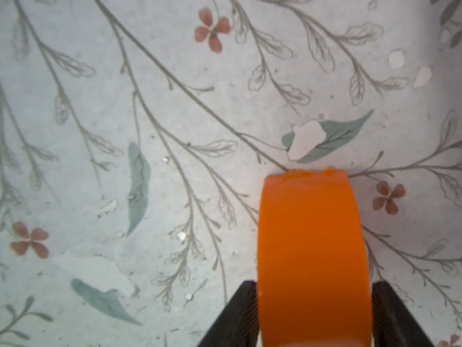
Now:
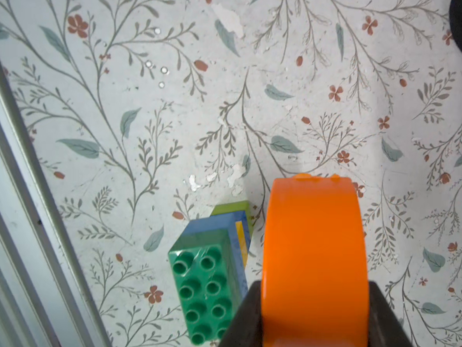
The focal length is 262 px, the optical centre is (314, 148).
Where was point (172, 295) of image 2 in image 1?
out of view
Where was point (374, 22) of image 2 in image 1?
[399, 190]
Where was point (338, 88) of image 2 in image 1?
hidden
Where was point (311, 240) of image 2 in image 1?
moved
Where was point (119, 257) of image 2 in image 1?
out of view
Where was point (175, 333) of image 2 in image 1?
out of view
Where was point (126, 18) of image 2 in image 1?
out of view
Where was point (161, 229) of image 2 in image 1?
out of view
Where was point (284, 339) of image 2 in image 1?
moved
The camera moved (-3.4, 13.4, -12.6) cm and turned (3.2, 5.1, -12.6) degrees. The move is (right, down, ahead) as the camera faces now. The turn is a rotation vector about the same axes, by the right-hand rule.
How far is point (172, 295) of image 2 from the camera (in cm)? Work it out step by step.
Same point in image 1: out of view, so can't triangulate
Depth ≈ 27.0 cm
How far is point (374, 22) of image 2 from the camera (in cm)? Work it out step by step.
Same point in image 1: (399, 190)
Lens distortion: small, but non-square pixels can throw off triangulation
Depth ≈ 23.6 cm
